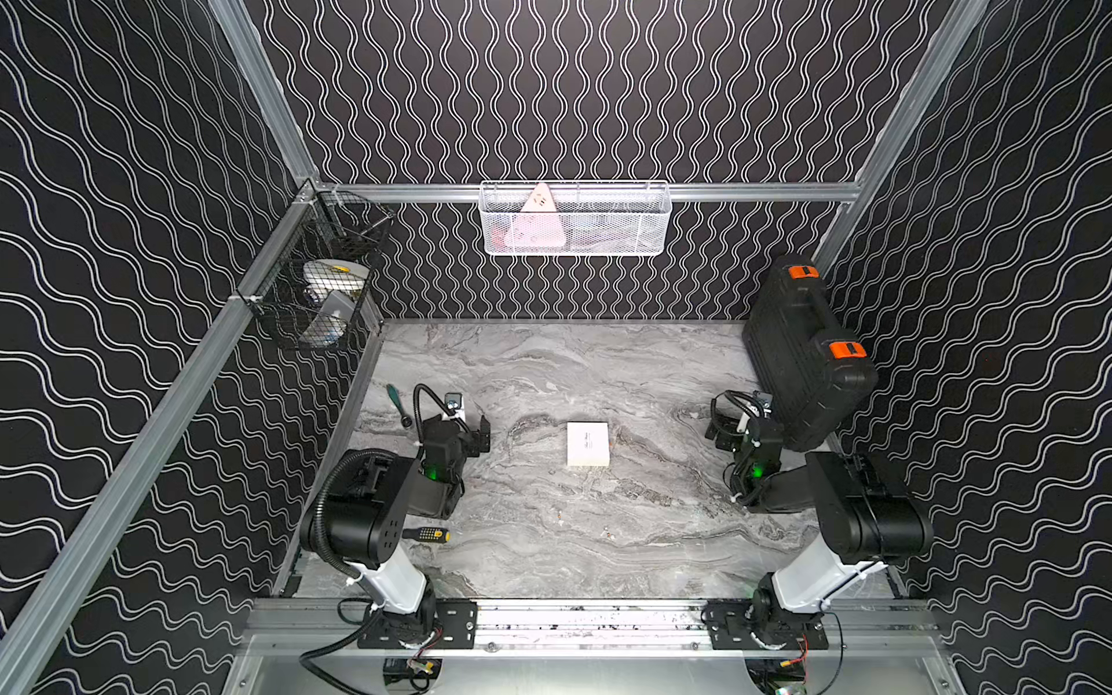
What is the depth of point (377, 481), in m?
0.549
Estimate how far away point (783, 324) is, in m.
0.948
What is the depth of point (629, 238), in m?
0.908
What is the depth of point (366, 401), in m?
1.063
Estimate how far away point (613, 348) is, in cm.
117.3
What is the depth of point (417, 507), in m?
0.618
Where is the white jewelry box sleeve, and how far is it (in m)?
(588, 443), 0.948 m
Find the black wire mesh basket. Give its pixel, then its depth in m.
(315, 289), 0.839 m
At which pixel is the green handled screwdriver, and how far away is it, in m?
(406, 421), 1.007 m
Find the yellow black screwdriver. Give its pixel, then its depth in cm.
(406, 533), 83.7 cm
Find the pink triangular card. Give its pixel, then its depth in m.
(542, 223), 0.878 m
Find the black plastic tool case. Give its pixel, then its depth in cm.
(794, 343), 91.6 cm
